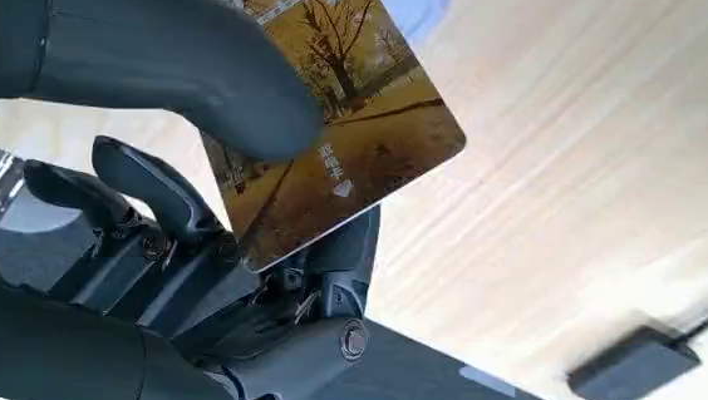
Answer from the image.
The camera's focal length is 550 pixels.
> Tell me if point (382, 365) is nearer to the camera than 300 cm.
Yes.
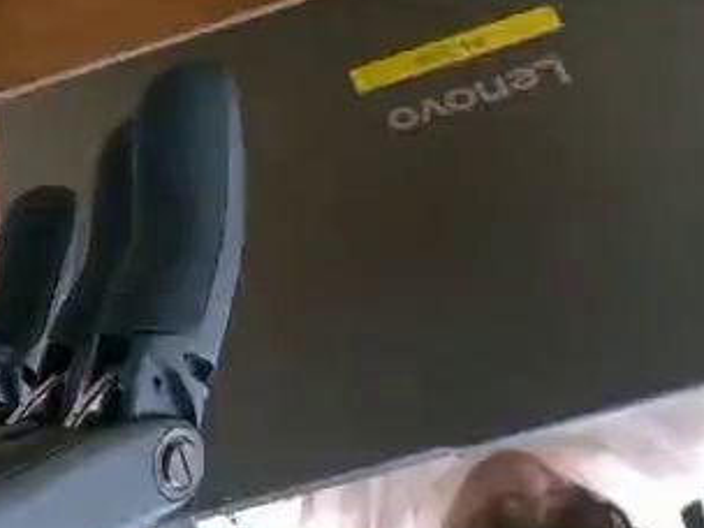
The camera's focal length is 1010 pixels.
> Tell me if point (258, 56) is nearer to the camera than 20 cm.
No.
